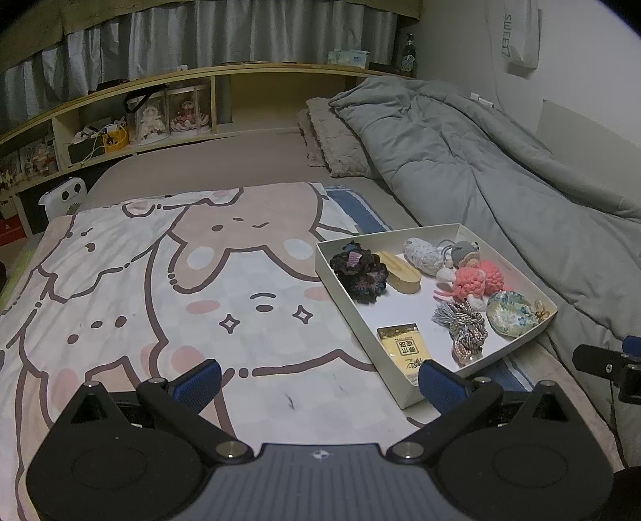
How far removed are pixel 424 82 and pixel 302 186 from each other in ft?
2.324

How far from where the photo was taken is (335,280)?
1.289 feet

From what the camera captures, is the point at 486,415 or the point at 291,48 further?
the point at 291,48

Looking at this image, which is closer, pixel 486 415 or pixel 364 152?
pixel 486 415

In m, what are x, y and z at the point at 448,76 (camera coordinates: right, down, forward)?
(0.598, -1.014, 1.031)

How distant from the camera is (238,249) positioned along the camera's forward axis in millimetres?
505

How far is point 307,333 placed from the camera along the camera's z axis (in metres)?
0.386

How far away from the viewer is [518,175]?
23.02 inches

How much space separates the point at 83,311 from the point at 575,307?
0.769 metres

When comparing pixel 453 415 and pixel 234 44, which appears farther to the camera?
pixel 234 44

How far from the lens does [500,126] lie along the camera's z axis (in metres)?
0.666

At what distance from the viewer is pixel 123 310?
0.373 metres

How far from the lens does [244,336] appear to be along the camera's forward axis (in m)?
0.374

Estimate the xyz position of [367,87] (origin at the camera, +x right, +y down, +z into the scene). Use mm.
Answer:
(146, -639, 762)

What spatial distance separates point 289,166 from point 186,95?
59.9 cm

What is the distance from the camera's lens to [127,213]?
56.7 cm

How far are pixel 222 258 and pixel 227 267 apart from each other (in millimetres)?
26

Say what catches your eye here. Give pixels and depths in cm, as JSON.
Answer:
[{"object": "bed", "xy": [248, 156], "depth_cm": 90.1}]
